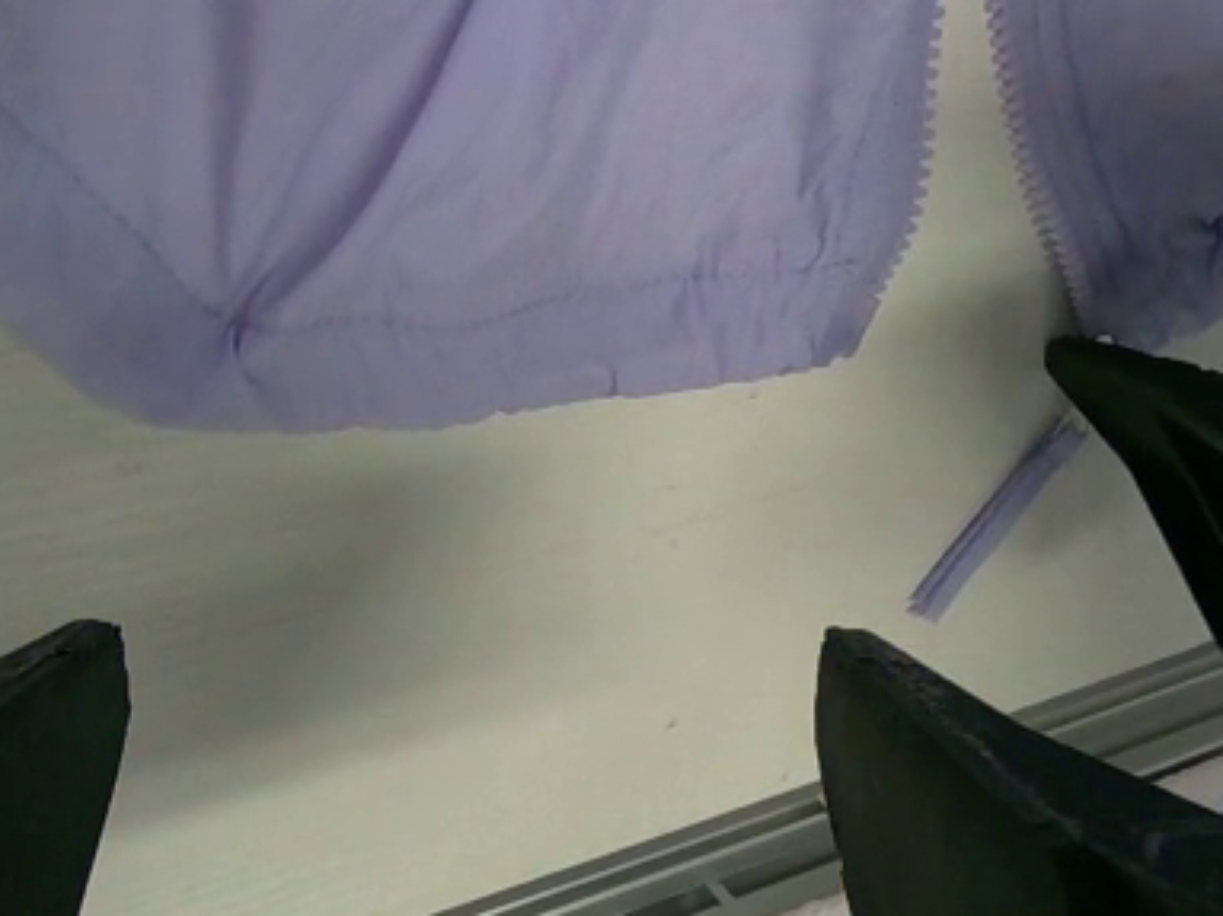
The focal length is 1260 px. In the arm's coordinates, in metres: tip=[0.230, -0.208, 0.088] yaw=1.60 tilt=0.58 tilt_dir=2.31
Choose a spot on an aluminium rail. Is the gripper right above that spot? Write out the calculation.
Aluminium rail: at (566, 898)
Where the gripper would land: (282, 414)
Gap right in the image ≈ 0.059 m
Gap up in the image ≈ -0.145 m
Image right, in the arm's axes = (cos(yaw), sin(yaw)) = (cos(1.60), sin(1.60)) = (-0.029, 1.000)
Image up, in the arm's axes = (-sin(yaw), cos(yaw)) = (-1.000, -0.029)
Move = gap right × image right + gap up × image up = 0.059 × (-0.029, 1.000) + (-0.145) × (-1.000, -0.029) = (0.143, 0.063) m
Target = tip + move = (0.230, -0.208) + (0.143, 0.063) = (0.373, -0.145) m
Length of the move = √(0.143² + 0.063²) = 0.156 m
Lined up (within 0.02 m)? 0.156 ≥ 0.02, so no
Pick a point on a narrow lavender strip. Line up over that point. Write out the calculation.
Narrow lavender strip: at (997, 518)
Where the gripper would land: (282, 414)
Gap right in the image ≈ 0.167 m
Gap up in the image ≈ -0.061 m
Image right, in the arm's axes = (cos(yaw), sin(yaw)) = (cos(1.60), sin(1.60)) = (-0.029, 1.000)
Image up, in the arm's axes = (-sin(yaw), cos(yaw)) = (-1.000, -0.029)
Move = gap right × image right + gap up × image up = 0.167 × (-0.029, 1.000) + (-0.061) × (-1.000, -0.029) = (0.056, 0.169) m
Target = tip + move = (0.230, -0.208) + (0.056, 0.169) = (0.286, -0.039) m
Length of the move = √(0.056² + 0.169²) = 0.178 m
Lined up before the move (within 0.02 m)? 0.178 ≥ 0.02, so no
